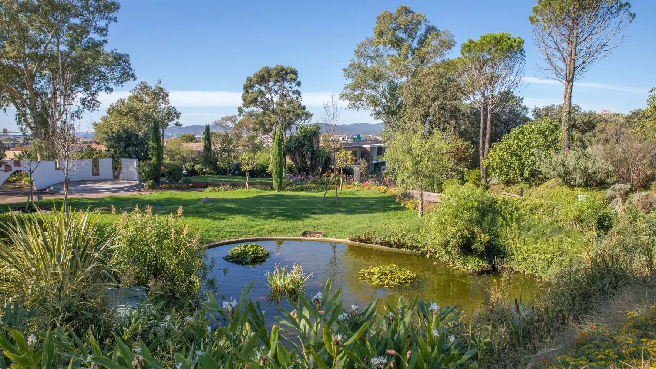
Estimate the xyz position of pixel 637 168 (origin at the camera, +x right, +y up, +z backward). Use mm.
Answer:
(10095, 519, -12188)

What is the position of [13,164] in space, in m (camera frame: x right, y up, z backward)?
(-15.81, 1.01, -18.80)

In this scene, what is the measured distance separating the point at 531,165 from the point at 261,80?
3007 cm

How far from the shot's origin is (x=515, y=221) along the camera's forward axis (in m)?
8.71

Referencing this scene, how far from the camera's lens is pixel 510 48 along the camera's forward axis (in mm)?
20062

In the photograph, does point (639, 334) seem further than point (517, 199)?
No

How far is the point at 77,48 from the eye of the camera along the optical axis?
22.2 m

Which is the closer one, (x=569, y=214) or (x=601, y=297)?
(x=601, y=297)

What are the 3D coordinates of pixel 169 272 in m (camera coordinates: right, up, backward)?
(-2.42, -1.34, -5.70)

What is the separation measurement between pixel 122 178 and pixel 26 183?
186 inches

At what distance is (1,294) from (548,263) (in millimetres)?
8646

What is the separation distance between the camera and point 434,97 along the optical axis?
23422 millimetres

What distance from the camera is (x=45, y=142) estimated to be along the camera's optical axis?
20156 mm

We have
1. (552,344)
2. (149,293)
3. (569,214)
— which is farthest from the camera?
(569,214)

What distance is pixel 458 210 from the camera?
28.1ft

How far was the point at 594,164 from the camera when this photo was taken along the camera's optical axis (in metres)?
12.8

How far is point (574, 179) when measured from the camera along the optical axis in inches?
533

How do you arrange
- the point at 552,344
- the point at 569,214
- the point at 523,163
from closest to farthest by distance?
the point at 552,344 < the point at 569,214 < the point at 523,163

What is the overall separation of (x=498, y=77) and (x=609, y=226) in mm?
14625

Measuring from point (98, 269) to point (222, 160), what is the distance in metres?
23.2

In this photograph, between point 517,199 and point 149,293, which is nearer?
point 149,293

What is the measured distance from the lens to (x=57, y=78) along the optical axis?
11.5m

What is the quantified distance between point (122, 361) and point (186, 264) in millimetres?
3740
